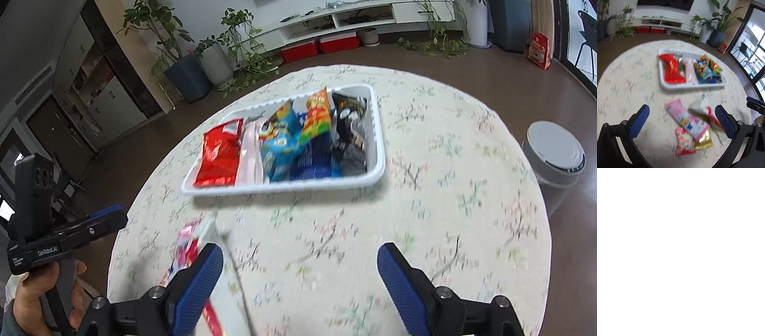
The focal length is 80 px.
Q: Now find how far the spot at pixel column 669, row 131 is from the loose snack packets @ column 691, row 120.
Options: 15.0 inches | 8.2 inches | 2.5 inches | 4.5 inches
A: 2.5 inches
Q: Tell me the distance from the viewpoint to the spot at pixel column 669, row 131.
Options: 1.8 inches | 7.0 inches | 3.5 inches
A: 7.0 inches
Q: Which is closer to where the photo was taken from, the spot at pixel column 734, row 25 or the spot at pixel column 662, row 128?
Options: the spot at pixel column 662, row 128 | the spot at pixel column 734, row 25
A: the spot at pixel column 662, row 128
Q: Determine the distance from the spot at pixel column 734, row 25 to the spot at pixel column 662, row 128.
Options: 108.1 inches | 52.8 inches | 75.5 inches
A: 108.1 inches
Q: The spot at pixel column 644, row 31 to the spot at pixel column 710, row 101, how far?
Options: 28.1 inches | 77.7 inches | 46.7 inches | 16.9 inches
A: 77.7 inches
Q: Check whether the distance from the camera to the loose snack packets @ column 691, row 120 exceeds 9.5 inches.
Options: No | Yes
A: No
